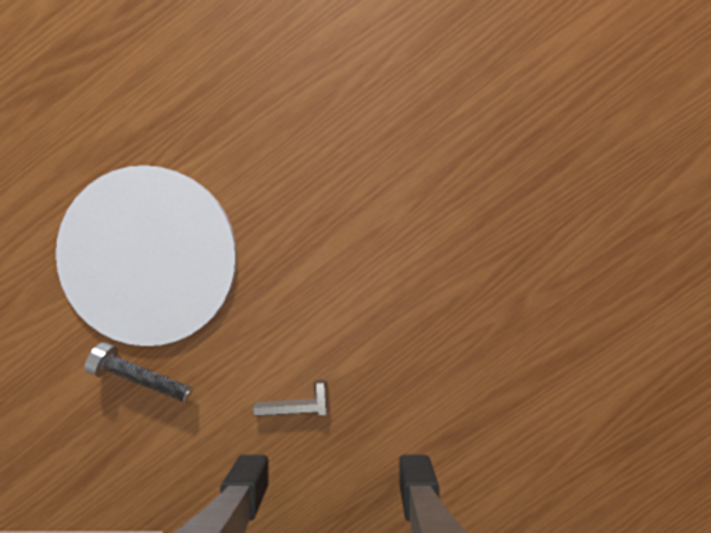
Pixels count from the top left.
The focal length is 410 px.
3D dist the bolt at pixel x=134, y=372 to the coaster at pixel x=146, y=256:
0.054 metres
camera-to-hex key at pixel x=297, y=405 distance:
0.195 metres
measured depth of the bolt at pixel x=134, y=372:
0.191 metres
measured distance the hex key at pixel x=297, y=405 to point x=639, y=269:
0.174 metres
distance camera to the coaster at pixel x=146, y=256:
0.196 metres
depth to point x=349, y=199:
0.197 metres
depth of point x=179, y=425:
0.203 metres
